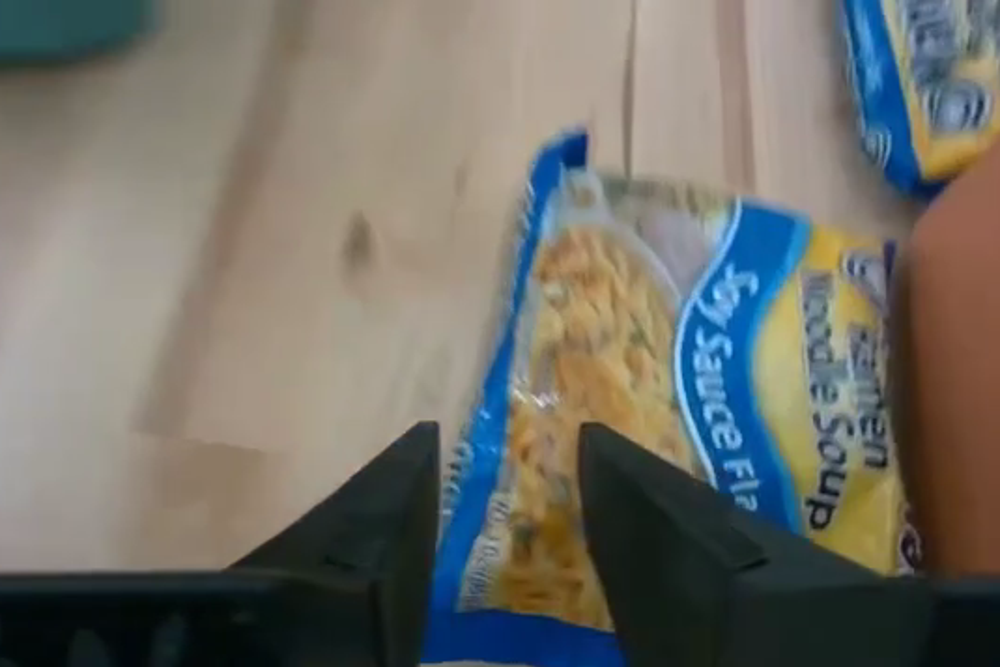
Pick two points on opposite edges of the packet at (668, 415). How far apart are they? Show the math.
Real size ~ 9.2 cm
Opposite edges: (481, 395), (892, 440)
Apparent size = sqrt((892 - 481)**2 + (440 - 395)**2) = 413 px
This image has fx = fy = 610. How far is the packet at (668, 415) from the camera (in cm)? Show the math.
Depth = focal length * real size / apparent size = 610 * 9.2 / 413 = 13.6 cm
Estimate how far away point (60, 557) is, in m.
0.147
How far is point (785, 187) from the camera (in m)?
0.206
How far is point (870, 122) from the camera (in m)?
0.202
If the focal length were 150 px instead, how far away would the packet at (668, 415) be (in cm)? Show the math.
Depth = focal length * real size / apparent size = 150 * 9.2 / 413 = 3.3 cm
